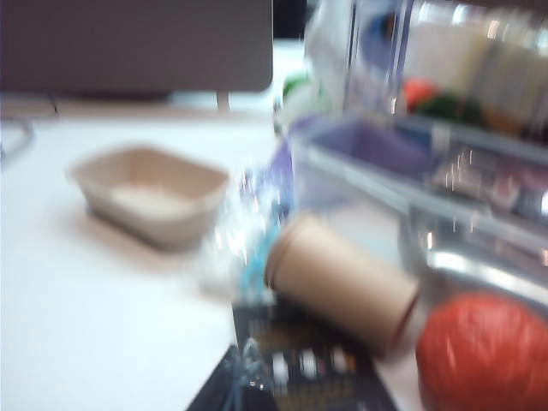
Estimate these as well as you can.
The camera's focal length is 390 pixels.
Quick sanity check: the spot at (134, 377) more than 60 cm out from the camera? Format: JSON

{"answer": false}

i need the depth for the scoop @ (479, 266)
(Unit: centimeters) Format: JSON

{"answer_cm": 26.2}

Tell me: the box @ (360, 175) or the spot at (145, 98), which is nearer the camera? Format: JSON

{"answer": "box @ (360, 175)"}

Out of the spot at (408, 169) and the spot at (266, 226), which one is the farther away? Format: JSON

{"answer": "spot at (408, 169)"}

What's the camera depth reading for the spot at (199, 43), in centimeters? Format: JSON

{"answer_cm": 71.5}

